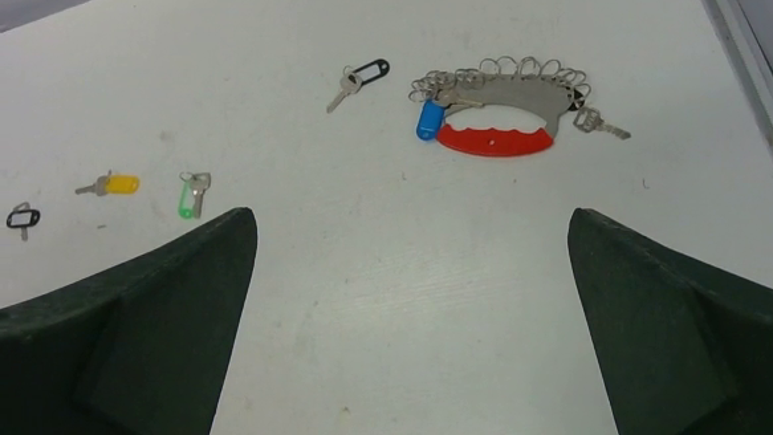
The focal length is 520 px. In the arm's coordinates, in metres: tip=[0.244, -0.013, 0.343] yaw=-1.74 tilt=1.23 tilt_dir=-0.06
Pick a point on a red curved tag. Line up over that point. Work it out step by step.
Red curved tag: pixel (493, 143)
Where the gripper would land: (524, 298)
Error right in the picture: about -0.021 m
Error up in the picture: about 0.148 m
Picture right, in the arm's axes = (cos(yaw), sin(yaw)) = (cos(-1.74), sin(-1.74)) = (-0.168, -0.986)
Picture up, in the arm's axes = (-sin(yaw), cos(yaw)) = (0.986, -0.168)
Move = error right * picture right + error up * picture up = -0.021 * (-0.168, -0.986) + 0.148 * (0.986, -0.168) = (0.149, -0.004) m
New position = tip + move = (0.244, -0.013) + (0.149, -0.004) = (0.393, -0.017) m
Distance to move = sqrt(0.149^2 + (-0.004)^2) = 0.149 m
Already lined up (within 0.02 m)? 0.149 >= 0.02, so no
